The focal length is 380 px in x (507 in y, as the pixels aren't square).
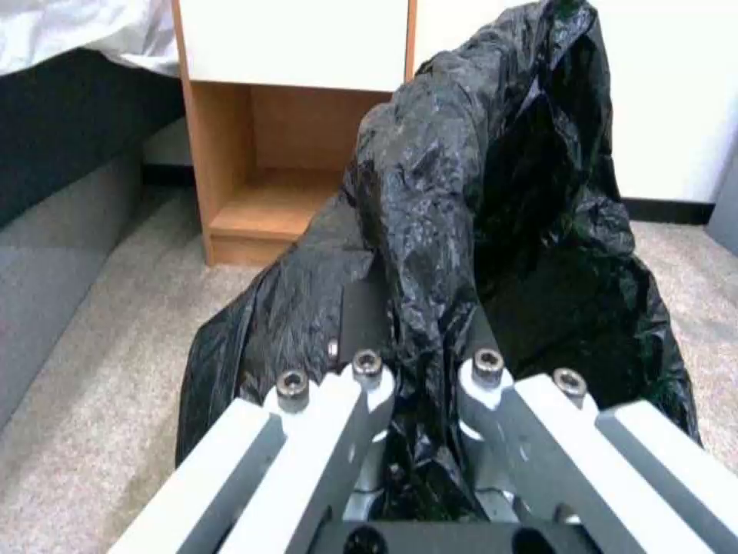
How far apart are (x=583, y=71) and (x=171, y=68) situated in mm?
687

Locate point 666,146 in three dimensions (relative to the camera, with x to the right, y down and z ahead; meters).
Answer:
(0.750, -0.243, 0.927)

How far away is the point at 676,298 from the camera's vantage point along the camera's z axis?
0.743 m

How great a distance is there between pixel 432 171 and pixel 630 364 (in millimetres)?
192

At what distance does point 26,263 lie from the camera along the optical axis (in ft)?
1.619

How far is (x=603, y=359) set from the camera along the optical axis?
0.235 m

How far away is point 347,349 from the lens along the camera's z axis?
0.102 meters

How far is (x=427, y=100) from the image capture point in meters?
0.138

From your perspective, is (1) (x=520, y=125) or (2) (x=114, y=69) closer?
(1) (x=520, y=125)

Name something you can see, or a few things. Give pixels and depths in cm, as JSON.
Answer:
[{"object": "bag", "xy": [423, 369], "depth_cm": 10.1}]

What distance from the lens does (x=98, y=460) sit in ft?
1.434

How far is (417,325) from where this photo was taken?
0.339 feet

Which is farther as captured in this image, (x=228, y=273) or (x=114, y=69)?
(x=228, y=273)

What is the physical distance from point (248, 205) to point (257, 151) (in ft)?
0.710

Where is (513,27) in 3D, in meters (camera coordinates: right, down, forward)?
(0.062, -0.079, 0.158)

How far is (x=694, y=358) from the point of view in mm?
617

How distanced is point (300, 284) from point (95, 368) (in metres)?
0.552

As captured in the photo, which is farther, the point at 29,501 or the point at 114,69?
the point at 114,69
